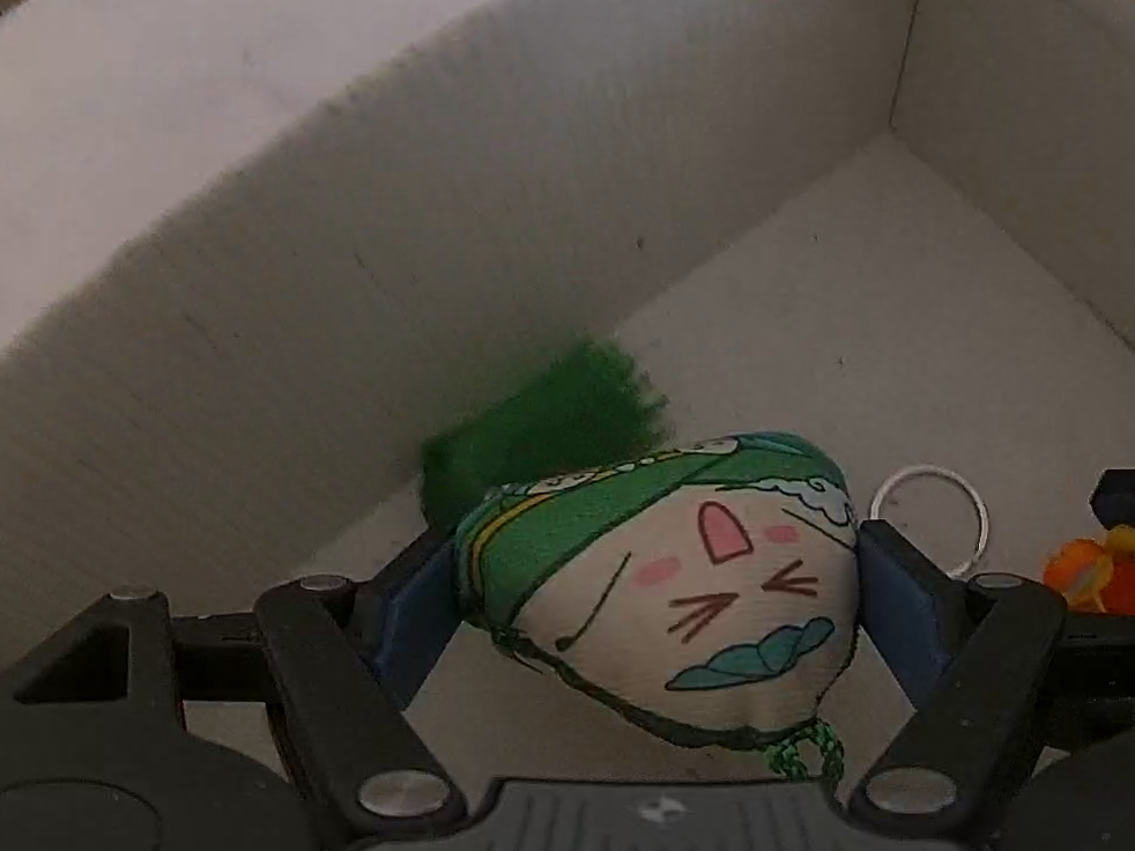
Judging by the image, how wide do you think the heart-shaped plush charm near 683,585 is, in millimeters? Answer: 56 mm
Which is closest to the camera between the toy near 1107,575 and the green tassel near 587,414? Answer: The toy
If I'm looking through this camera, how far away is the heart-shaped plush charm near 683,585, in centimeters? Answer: 12.0 cm
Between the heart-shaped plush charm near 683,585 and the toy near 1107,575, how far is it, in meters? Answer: 0.080 m
